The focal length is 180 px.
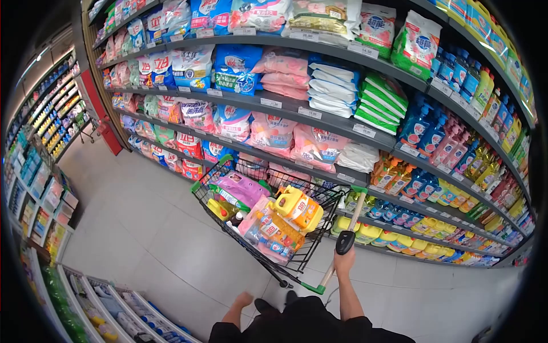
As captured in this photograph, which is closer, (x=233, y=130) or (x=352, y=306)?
(x=352, y=306)

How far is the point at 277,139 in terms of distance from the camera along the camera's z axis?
2.980ft

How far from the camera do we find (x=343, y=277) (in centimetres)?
46.7

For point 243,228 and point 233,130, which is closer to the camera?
point 243,228

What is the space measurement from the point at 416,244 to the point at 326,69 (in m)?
1.637

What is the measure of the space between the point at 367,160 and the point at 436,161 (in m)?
0.402

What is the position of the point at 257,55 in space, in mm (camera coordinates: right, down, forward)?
(-79, -504, 665)

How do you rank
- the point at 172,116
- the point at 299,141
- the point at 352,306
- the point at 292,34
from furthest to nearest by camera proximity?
the point at 172,116, the point at 299,141, the point at 292,34, the point at 352,306

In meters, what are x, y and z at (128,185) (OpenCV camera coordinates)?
(-1.909, 0.220, 1.696)

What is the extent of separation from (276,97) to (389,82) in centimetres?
56.8

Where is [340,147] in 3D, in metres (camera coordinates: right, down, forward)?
(0.333, -0.106, 0.855)

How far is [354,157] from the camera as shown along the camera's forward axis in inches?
35.28

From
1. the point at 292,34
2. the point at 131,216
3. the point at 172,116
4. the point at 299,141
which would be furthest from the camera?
the point at 131,216

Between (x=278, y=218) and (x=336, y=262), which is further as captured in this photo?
(x=278, y=218)

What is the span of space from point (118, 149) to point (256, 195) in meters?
3.089

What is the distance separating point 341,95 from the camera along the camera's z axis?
0.686 metres

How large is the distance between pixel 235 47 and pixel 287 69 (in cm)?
28.9

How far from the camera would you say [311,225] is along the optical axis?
30.64 inches

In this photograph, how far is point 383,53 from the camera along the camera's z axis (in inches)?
18.58

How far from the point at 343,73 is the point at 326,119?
22.0 cm

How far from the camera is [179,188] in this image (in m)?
1.944

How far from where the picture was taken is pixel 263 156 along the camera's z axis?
42.70 inches

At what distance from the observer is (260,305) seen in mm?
1095
